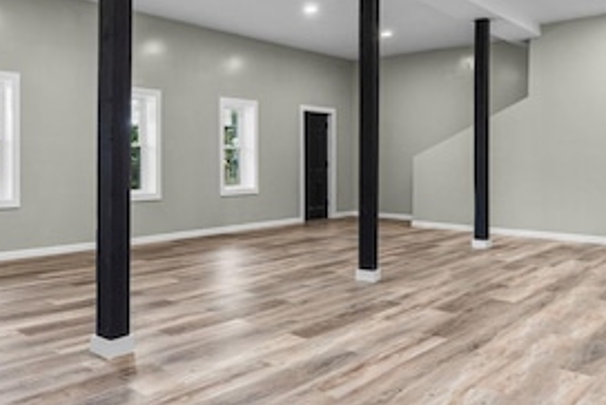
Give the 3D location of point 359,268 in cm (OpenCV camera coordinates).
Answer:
(49, 61, 555)

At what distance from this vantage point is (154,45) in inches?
299

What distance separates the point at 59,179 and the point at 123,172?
151 inches

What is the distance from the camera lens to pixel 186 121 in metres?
8.15

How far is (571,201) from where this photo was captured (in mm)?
8624

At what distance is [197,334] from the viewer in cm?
365

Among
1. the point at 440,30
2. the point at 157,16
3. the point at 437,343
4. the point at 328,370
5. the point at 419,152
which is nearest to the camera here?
the point at 328,370

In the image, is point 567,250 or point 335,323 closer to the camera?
point 335,323

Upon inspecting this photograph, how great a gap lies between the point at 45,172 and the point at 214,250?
7.52 ft

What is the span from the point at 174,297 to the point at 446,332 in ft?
6.83

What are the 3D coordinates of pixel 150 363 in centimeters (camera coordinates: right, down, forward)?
(-86, 88, 310)

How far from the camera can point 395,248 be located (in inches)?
304

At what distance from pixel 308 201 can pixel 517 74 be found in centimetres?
403

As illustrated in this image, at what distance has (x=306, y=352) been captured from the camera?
3402 millimetres

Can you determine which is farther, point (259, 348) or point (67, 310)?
point (67, 310)

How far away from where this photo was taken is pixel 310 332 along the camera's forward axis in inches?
150

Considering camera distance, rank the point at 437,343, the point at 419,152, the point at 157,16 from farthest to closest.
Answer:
the point at 419,152, the point at 157,16, the point at 437,343

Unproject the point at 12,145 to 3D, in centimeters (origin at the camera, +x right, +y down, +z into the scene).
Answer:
(-332, -64, 604)

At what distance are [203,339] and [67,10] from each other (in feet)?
15.9

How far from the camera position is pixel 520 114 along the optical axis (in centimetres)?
896

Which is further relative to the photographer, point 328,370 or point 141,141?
point 141,141

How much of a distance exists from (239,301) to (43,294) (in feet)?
5.37

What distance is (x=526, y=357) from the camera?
353 cm
